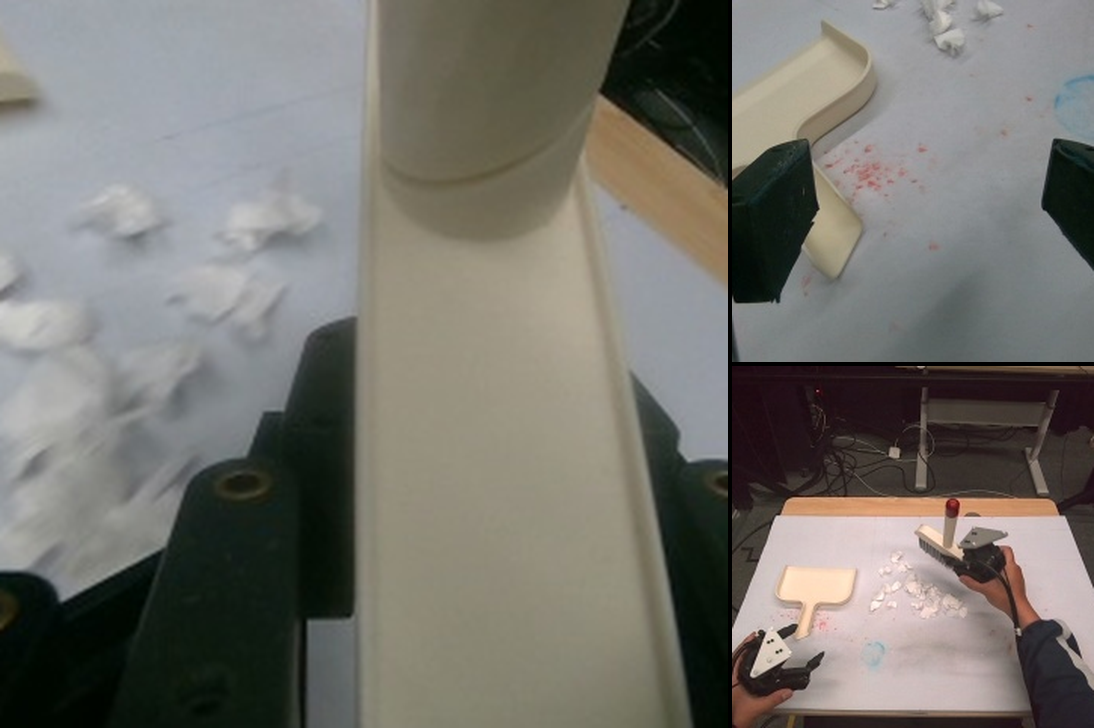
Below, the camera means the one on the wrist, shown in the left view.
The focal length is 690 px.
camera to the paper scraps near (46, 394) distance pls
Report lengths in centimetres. 19.4 cm.
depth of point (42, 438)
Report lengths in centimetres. 18.6 cm.
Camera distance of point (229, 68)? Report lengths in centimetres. 30.1 cm.
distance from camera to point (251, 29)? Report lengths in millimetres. 322 mm.
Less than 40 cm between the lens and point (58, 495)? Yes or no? Yes.
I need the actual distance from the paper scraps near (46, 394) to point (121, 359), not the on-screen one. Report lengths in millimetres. 23 mm.
